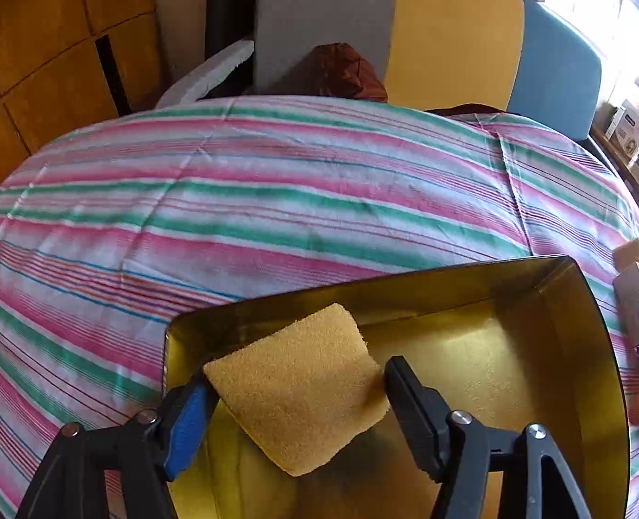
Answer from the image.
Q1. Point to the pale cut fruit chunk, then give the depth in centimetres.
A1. There isn't a pale cut fruit chunk in this view.

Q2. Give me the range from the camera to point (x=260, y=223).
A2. Its depth is about 21.2 centimetres.

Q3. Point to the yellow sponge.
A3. (x=295, y=388)

